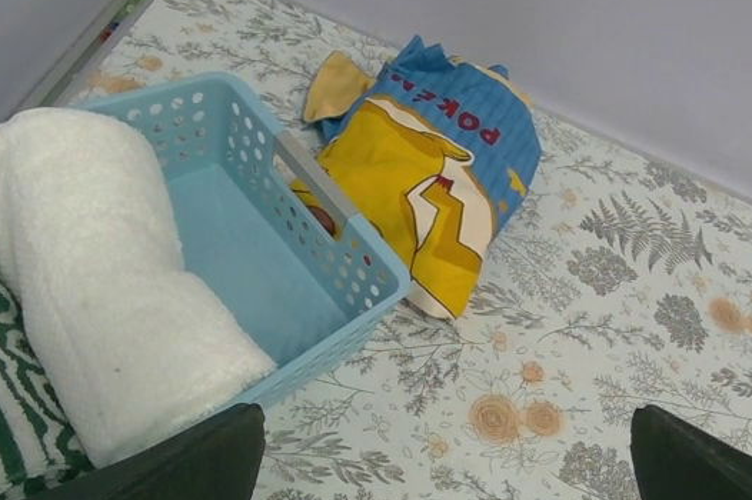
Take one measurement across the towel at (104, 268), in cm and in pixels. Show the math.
Real size ≈ 8.9 cm
Edge pixels: (24, 314), (175, 229)
Apparent size = √((175 - 24)² + (314 - 229)²) = 173 px
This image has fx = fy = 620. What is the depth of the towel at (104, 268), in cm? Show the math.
Distance from the camera = focal length × real size / apparent size = 620 × 8.9 / 173 = 31.9 cm
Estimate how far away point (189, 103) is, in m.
0.418
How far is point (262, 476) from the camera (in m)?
0.383
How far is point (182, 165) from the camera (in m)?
0.454
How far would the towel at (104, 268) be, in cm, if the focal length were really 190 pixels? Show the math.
Distance from the camera = focal length × real size / apparent size = 190 × 8.9 / 173 = 9.8 cm
